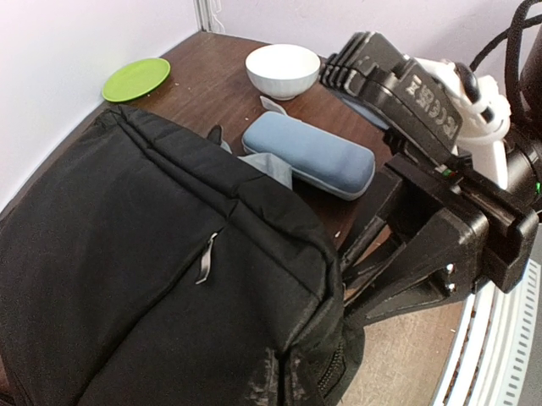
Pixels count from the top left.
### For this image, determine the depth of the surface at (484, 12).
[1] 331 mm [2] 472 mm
[1]

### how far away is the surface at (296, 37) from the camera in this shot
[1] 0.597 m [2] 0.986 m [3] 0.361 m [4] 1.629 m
[1]

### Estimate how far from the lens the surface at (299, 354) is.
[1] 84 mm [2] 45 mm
[1]

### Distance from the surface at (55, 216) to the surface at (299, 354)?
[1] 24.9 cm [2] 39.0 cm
[1]

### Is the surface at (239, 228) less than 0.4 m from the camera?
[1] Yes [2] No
[1]

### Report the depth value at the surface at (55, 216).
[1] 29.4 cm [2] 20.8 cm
[2]

